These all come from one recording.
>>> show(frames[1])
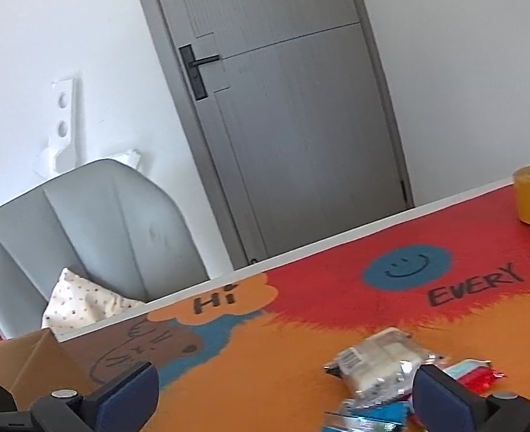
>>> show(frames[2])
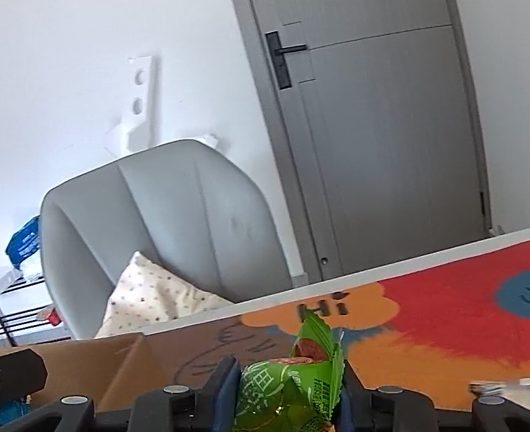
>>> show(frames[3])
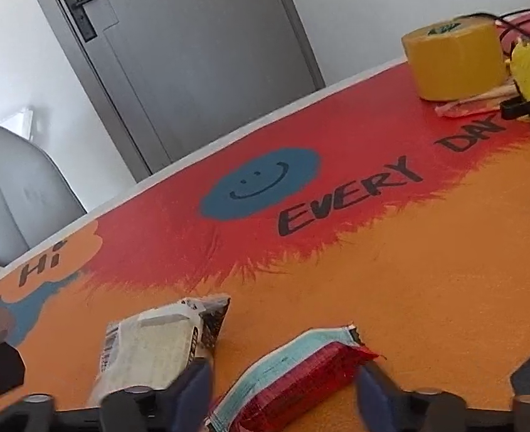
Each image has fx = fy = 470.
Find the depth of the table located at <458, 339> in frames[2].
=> Roughly 0.35m.
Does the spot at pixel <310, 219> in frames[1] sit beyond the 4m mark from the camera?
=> No.
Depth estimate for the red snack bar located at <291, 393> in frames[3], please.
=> Roughly 0.16m.
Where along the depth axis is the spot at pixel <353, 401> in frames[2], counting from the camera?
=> Roughly 0.10m.
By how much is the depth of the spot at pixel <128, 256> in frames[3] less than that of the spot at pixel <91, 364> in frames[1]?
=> 0.14m.
